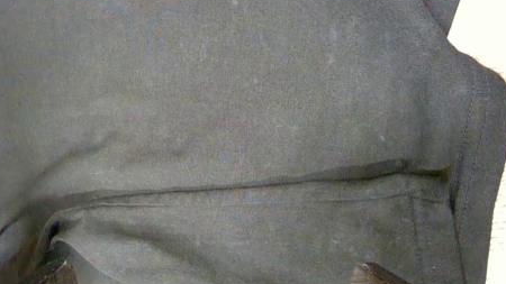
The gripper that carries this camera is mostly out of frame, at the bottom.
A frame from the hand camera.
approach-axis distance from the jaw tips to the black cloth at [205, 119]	15.1cm
